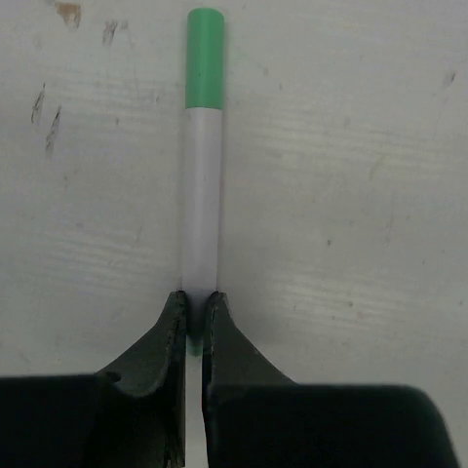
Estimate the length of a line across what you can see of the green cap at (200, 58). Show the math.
Actual span: about 1.2 cm
Edges: (187, 58), (222, 58)
Apparent span = 222 - 187 = 35 px
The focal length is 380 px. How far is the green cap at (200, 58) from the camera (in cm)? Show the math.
Distance = focal length * actual span / apparent span = 380 * 1.2 / 35 = 13.0 cm
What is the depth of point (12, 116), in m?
0.136
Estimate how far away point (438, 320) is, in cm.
15.4
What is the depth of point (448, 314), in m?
0.154
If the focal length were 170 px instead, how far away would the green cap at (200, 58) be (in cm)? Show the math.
Distance = focal length * actual span / apparent span = 170 * 1.2 / 35 = 5.8 cm
